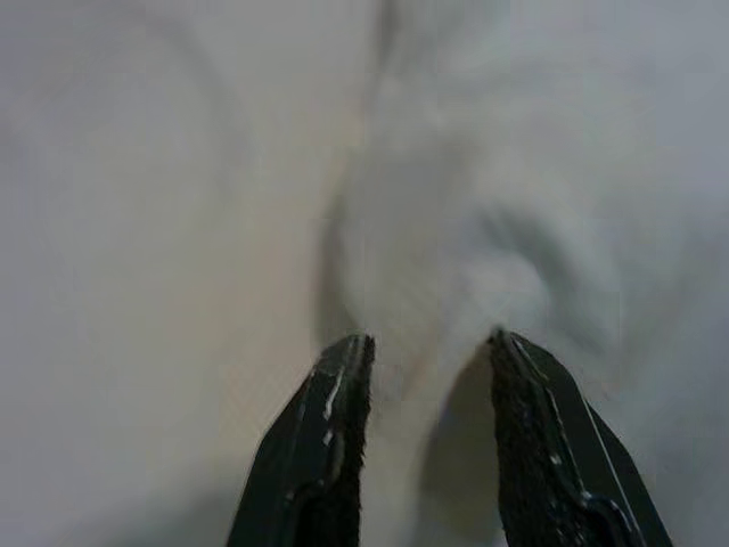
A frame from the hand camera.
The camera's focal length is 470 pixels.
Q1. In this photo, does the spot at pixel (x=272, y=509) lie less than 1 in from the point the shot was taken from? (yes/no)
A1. no

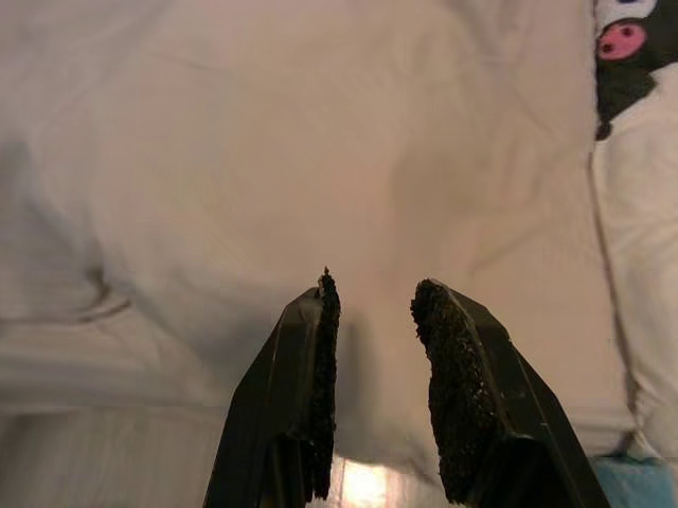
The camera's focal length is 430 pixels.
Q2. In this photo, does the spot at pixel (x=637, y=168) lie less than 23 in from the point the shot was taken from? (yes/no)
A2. yes

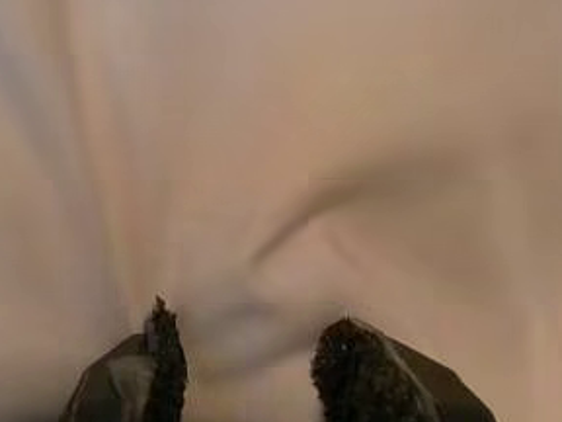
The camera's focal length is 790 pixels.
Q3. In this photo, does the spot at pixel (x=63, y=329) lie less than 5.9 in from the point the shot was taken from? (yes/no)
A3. yes

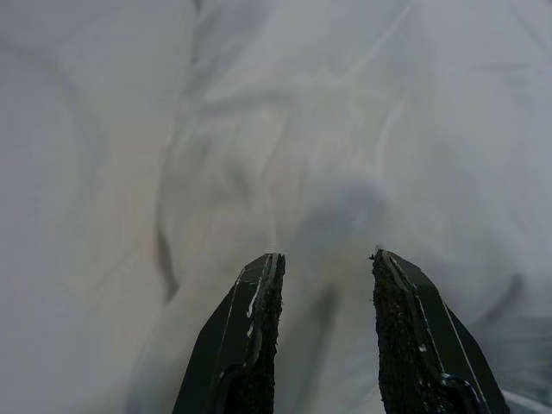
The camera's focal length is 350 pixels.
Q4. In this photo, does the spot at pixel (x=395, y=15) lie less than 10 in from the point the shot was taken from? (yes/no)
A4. yes

